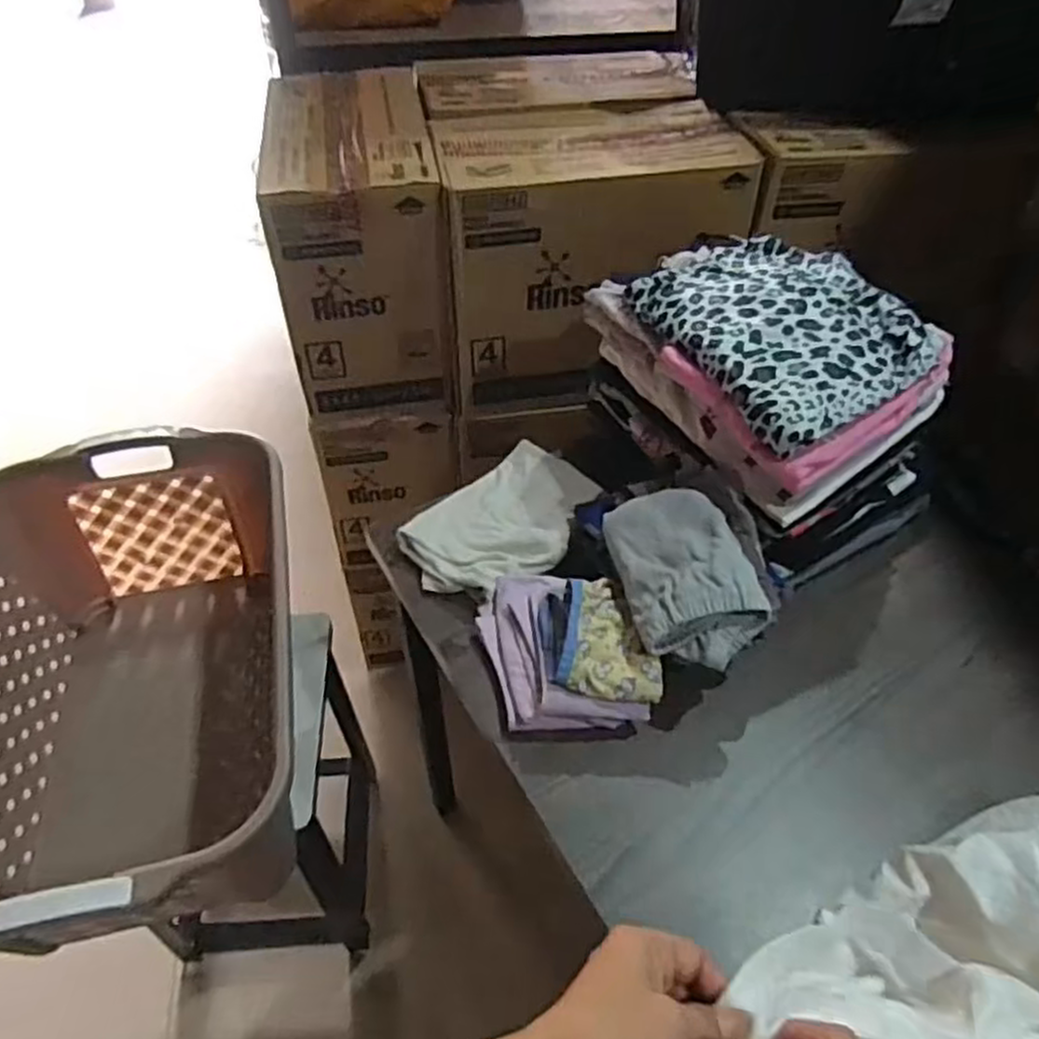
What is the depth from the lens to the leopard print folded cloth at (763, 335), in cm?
73.1
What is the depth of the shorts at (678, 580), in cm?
68.6
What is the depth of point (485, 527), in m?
0.825
